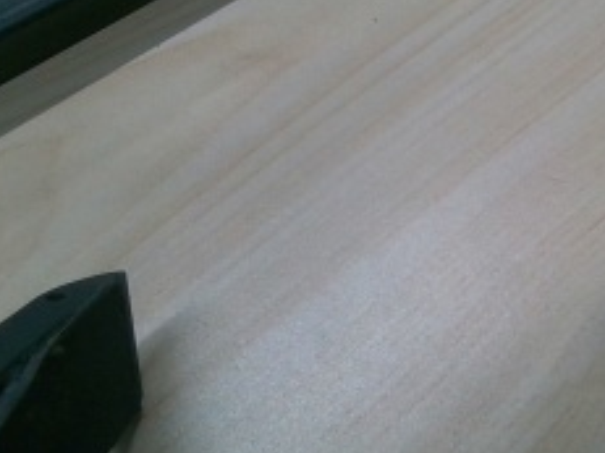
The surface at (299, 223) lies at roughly 5.5 in from the camera.
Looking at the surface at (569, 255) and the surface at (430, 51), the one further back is the surface at (430, 51).
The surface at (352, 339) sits 4.9 in from the camera.
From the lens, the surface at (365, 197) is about 5.5 in away.
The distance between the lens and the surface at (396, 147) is 5.8 in.
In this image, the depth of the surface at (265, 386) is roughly 4.8 in.
